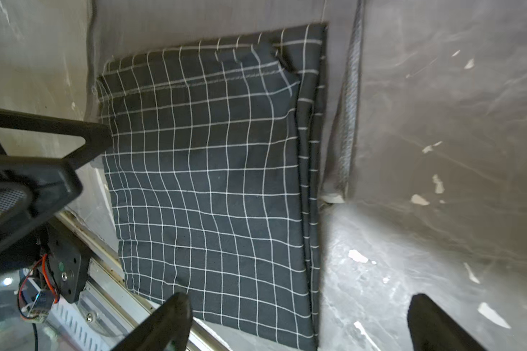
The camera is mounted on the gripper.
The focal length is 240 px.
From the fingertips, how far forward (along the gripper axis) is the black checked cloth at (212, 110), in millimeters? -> 121
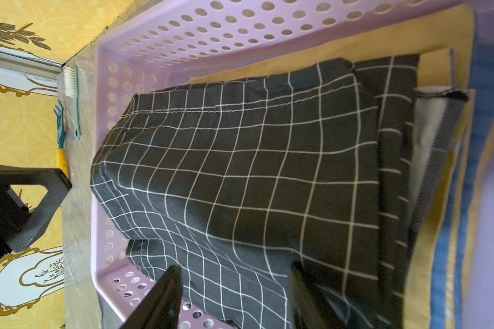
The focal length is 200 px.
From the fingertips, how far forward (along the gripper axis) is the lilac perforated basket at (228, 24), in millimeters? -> 113
